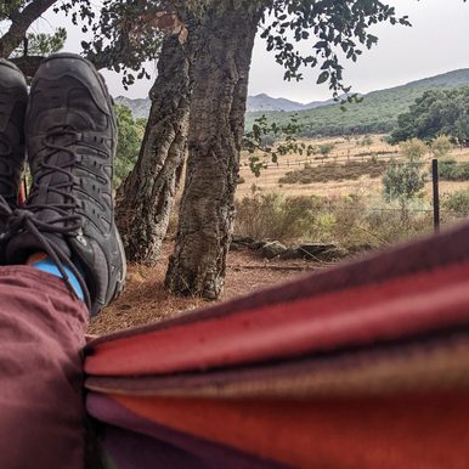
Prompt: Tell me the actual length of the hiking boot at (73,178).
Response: 28.1 cm

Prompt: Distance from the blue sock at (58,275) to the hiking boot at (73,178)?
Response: 12.9 cm

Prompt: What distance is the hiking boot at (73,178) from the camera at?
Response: 88.9 cm

